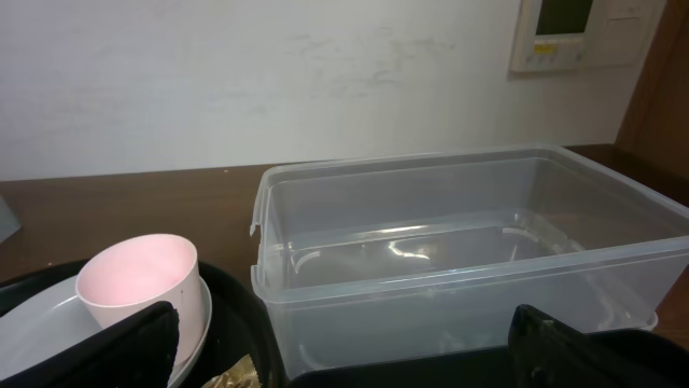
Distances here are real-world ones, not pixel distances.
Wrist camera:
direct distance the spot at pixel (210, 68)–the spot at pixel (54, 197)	32 cm
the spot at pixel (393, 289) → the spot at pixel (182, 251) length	17 cm
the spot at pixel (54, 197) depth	54 cm
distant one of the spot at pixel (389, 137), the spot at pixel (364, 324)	the spot at pixel (389, 137)
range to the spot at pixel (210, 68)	55 cm
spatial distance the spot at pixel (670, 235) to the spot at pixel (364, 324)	25 cm
